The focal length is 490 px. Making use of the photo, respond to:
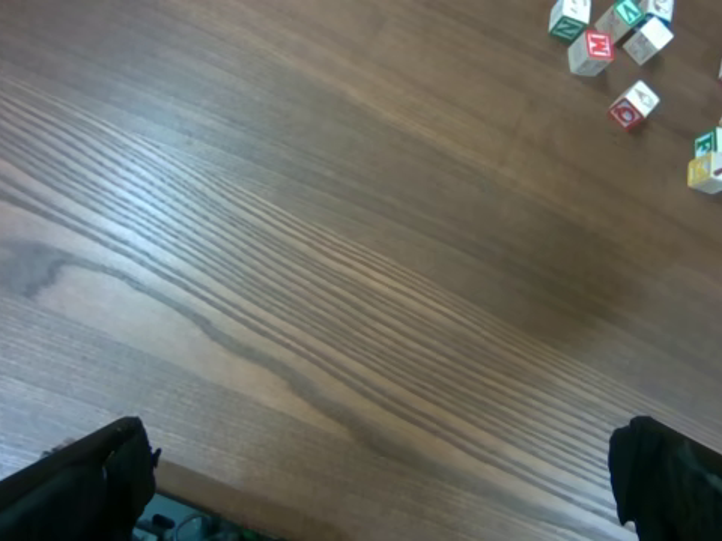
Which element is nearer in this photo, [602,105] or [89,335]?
[89,335]

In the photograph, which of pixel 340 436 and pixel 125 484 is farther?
pixel 340 436

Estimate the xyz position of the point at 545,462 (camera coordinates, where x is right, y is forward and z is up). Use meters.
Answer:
(0.159, 0.410, -0.165)

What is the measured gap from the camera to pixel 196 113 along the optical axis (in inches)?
16.73

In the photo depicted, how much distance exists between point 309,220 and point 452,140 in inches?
6.18

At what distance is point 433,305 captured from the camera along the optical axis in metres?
0.423

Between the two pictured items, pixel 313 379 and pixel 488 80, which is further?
pixel 488 80

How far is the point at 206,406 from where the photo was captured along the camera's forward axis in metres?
0.380

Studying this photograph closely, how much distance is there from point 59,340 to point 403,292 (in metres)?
0.267

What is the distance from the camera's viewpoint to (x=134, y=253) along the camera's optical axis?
1.294 feet

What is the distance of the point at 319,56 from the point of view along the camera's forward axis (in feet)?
1.489

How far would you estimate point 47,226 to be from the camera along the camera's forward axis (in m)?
0.389

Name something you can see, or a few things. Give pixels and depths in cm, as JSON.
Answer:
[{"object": "wooden table", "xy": [283, 271], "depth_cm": 40.9}]

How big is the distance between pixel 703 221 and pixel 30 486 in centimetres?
58.2

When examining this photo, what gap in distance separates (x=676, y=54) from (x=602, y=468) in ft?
1.488

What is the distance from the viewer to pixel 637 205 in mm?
475

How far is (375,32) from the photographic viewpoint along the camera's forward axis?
1.537 feet

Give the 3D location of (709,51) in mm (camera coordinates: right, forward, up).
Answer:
(400, 533, 252)
